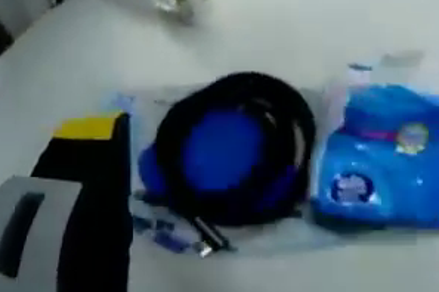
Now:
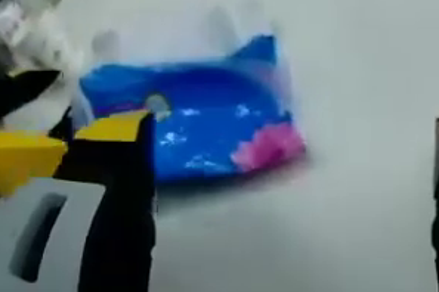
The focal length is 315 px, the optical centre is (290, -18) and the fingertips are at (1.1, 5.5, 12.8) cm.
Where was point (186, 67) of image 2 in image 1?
out of view
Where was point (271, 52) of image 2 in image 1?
out of view
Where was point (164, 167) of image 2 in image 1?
[421, 207]
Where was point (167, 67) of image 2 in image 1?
out of view
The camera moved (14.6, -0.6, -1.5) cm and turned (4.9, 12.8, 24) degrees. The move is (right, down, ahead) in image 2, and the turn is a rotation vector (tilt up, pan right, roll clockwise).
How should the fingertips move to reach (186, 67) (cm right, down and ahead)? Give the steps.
In image 1: out of view, so can't triangulate
Depth ≈ 17.3 cm
Right of the camera ≈ -6.1 cm
Down from the camera ≈ 5.0 cm
Offset = (right, down, depth) - fingertips = (-6.1, 5.0, 17.3) - (1.1, 5.5, 12.8) = (-7.2, -0.5, 4.5) cm
If I closed now, would that point be between the fingertips? no
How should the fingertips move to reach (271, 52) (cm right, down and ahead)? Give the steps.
In image 1: out of view, so can't triangulate
Depth ≈ 16.5 cm
Right of the camera = (x - centre x) × depth / focal length = (271 - 290) × 16.5 / 315 = -1.0 cm
Down from the camera = (y - centre y) × depth / focal length = (52 - (-18)) × 16.5 / 315 = 3.7 cm
Offset = (right, down, depth) - fingertips = (-1.0, 3.7, 16.5) - (1.1, 5.5, 12.8) = (-2.1, -1.8, 3.7) cm
If I closed now, would that point be between the fingertips? no
